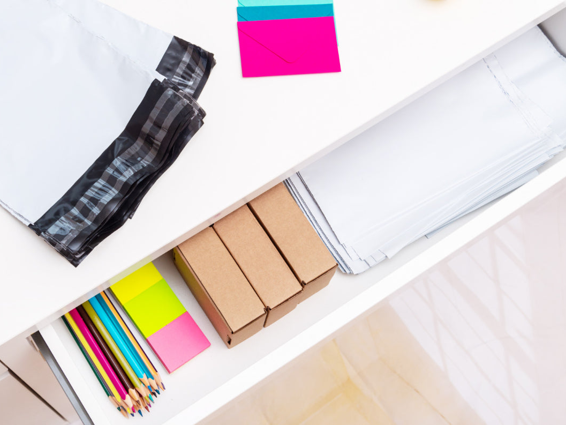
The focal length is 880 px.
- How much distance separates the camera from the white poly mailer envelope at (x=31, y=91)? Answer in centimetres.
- 81.2 cm.
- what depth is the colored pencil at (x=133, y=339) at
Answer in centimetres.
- 88.2 cm.
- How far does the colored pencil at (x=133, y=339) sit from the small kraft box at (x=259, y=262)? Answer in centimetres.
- 15.0 cm.
